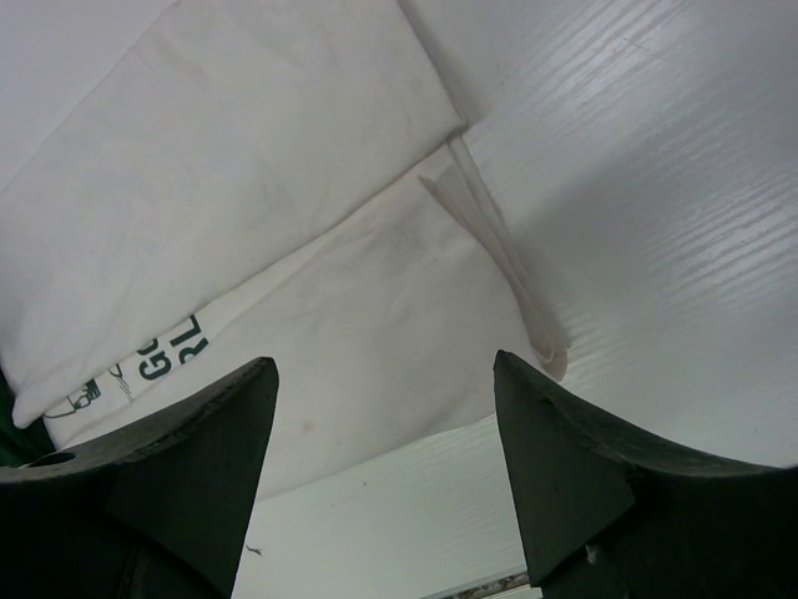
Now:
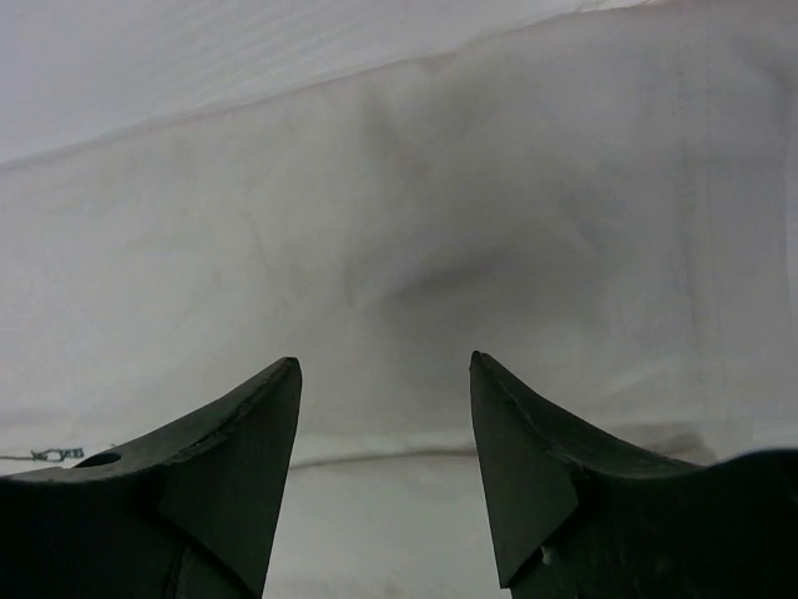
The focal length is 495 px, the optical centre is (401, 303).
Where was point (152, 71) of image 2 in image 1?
[61, 80]
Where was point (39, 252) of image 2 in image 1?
[38, 230]
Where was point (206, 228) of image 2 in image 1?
[113, 169]
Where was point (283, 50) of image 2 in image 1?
[115, 34]
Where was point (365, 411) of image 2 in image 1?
[236, 264]
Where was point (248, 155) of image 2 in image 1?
[119, 108]
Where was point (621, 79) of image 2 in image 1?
out of view
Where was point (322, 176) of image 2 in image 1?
[157, 102]
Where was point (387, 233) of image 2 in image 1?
[200, 123]
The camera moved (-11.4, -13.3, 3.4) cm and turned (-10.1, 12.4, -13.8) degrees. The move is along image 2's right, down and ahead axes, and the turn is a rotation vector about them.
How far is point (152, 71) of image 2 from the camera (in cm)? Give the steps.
Match in image 1: (61, 80)
Lens distortion: small
Without the rotation = (61, 80) rotated by (10.1, -12.4, 13.8) degrees = (-88, -220)
Disparity in y = -220 - 71 = -291 px
Pixels from centre = -220 - 303 = -523 px
Depth = (focal length * move down - pixels from centre * move ahead) / disparity = (495 * (-13.3) - (-523) * 3.4) / (-291) = (-6583.5 - (-1778.2)) / (-291) = -4805.3 / (-291) = 16.5 cm
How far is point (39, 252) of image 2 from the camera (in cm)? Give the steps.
Match in image 1: (38, 230)
Lens distortion: small
Without the rotation = (38, 230) rotated by (10.1, -12.4, 13.8) degrees = (-145, -17)
Disparity in y = -17 - 252 = -269 px
Pixels from centre = -17 - 303 = -320 px
Depth = (focal length * move down - pixels from centre * move ahead) / disparity = (495 * (-13.3) - (-320) * 3.4) / (-269) = (-6583.5 - (-1088)) / (-269) = -5495.5 / (-269) = 20.4 cm
